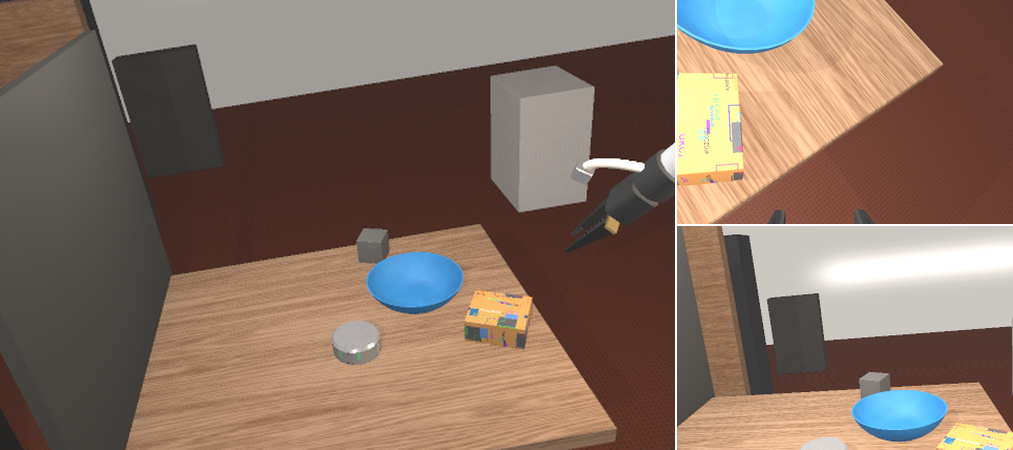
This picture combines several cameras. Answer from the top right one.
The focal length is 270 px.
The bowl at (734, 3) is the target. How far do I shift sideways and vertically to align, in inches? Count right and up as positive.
-4, 6
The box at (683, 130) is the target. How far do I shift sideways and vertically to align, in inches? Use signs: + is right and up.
-4, 1
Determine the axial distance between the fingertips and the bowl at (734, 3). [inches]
11
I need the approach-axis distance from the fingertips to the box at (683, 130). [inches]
4
